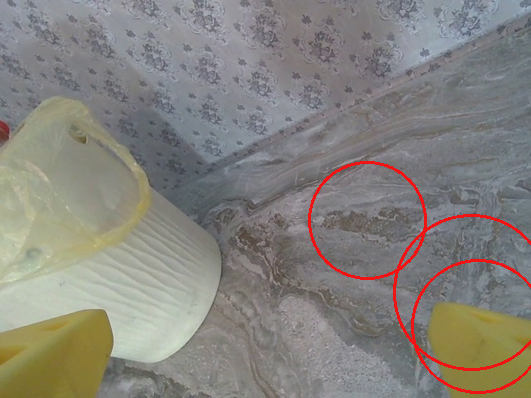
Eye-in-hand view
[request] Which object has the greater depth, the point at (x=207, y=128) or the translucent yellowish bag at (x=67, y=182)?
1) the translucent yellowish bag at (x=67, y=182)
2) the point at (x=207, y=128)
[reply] 2) the point at (x=207, y=128)
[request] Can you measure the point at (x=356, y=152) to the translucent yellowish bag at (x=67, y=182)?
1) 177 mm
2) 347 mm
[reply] 2) 347 mm
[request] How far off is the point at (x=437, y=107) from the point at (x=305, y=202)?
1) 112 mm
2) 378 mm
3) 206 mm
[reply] 3) 206 mm
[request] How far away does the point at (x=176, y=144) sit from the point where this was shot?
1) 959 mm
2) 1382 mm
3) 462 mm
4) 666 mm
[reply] 4) 666 mm
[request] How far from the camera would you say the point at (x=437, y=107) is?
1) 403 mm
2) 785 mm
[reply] 1) 403 mm
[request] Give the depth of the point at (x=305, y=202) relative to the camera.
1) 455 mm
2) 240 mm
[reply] 1) 455 mm
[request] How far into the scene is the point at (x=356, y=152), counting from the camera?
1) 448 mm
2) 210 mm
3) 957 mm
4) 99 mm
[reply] 1) 448 mm
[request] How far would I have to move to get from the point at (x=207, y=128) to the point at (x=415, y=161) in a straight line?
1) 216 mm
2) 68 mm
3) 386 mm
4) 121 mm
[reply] 3) 386 mm
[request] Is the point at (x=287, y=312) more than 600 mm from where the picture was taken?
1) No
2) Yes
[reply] 1) No
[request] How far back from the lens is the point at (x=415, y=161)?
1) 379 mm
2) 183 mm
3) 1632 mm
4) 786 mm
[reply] 1) 379 mm
